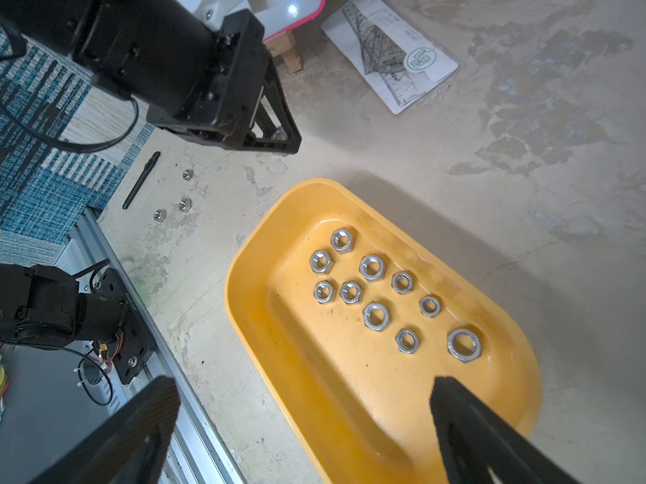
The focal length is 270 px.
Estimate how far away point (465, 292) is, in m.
0.189
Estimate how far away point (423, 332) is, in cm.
24.6
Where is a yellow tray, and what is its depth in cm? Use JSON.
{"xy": [350, 389], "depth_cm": 26.1}
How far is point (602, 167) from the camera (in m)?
0.222
